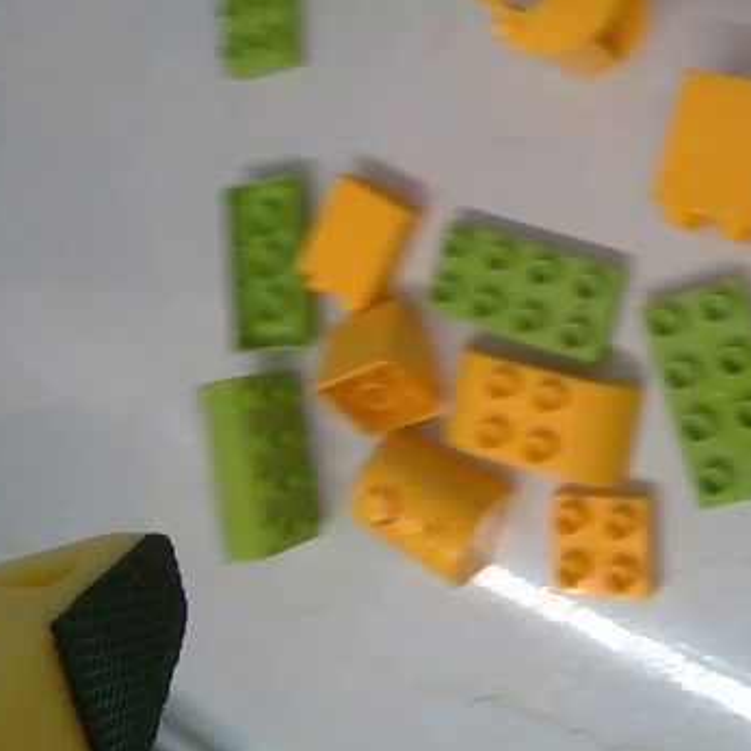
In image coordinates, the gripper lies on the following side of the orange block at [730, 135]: left.
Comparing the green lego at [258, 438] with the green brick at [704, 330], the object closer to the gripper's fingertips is the green brick.
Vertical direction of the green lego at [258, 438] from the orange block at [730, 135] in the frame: down
